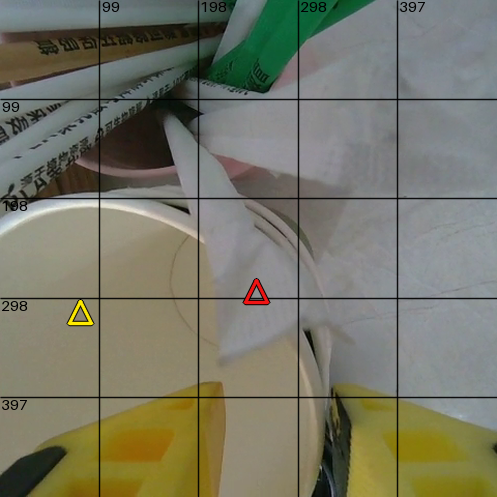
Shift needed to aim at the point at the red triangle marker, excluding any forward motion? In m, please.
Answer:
left 0.004 and up 0.029
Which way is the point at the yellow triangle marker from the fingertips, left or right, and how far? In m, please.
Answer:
left 0.064
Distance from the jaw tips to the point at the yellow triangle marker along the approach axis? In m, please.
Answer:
0.042
